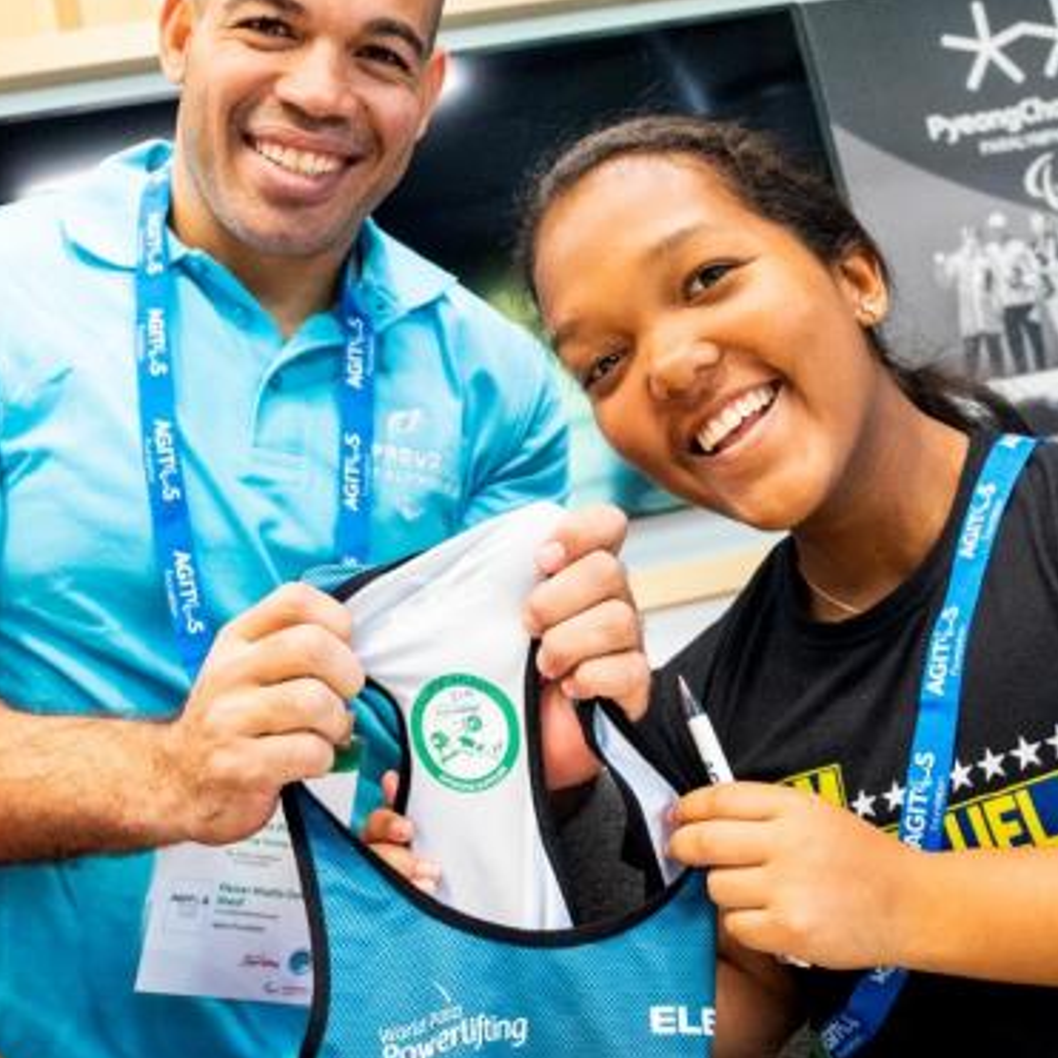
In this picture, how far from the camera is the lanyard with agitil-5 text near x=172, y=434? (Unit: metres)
1.29 m
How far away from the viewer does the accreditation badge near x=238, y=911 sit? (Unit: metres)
1.17 m
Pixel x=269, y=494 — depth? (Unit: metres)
1.34 m
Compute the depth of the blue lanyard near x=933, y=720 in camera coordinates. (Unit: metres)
1.09 m
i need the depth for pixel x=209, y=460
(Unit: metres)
1.34 m
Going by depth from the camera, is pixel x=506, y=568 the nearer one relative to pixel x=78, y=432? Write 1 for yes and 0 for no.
1
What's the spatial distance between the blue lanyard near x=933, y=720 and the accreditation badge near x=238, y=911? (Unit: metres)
0.37 m
